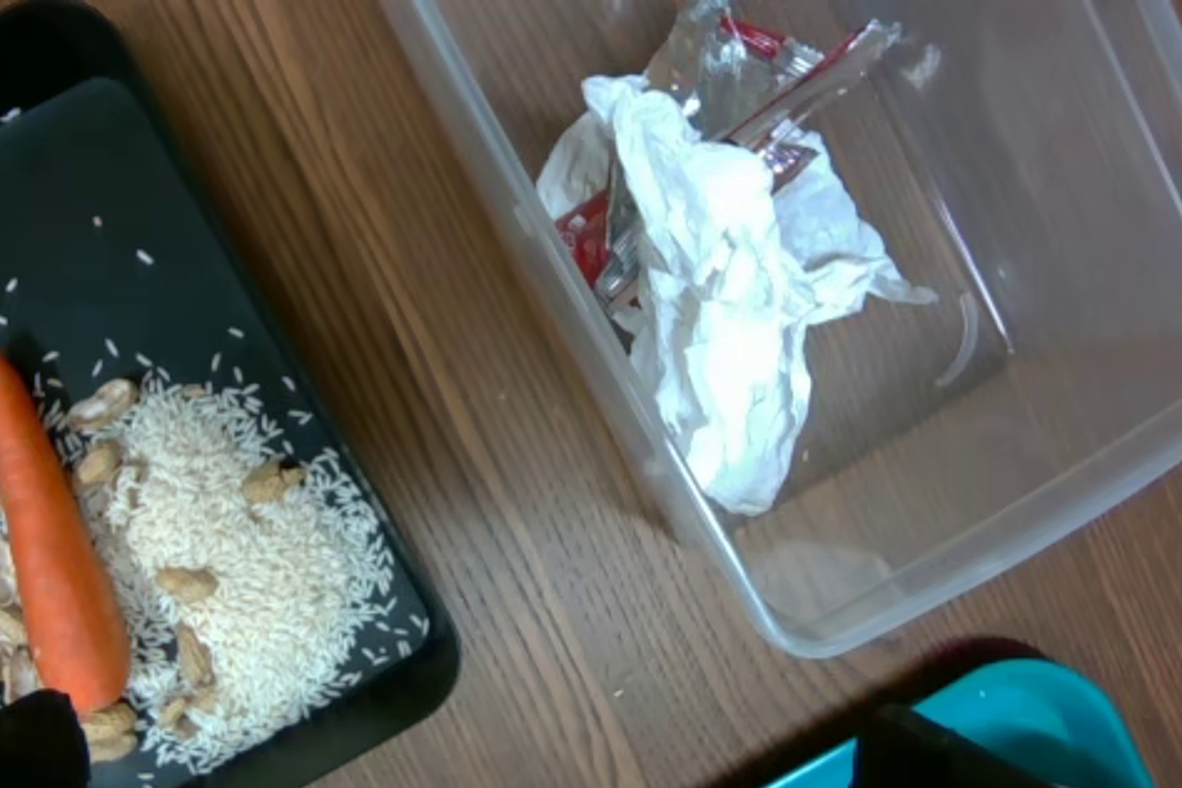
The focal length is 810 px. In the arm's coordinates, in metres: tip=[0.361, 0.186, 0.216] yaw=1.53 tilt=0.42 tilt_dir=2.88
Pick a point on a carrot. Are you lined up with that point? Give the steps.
Carrot: at (78, 637)
Going straight down, the gripper lands at: (413, 514)
Error right in the picture ≈ -0.116 m
Error up in the picture ≈ -0.040 m
Picture right, in the arm's axes = (cos(yaw), sin(yaw)) = (cos(1.53), sin(1.53)) = (0.041, 0.999)
Picture up, in the arm's axes = (-sin(yaw), cos(yaw)) = (-0.999, 0.041)
Move = error right × picture right + error up × picture up = -0.116 × (0.041, 0.999) + (-0.040) × (-0.999, 0.041) = (0.035, -0.118) m
Goal = tip + move = (0.361, 0.186) + (0.035, -0.118) = (0.396, 0.068) m
Length of the move = √(0.035² + (-0.118)²) = 0.123 m
Lined up (within 0.02 m)? 0.123 ≥ 0.02, so no
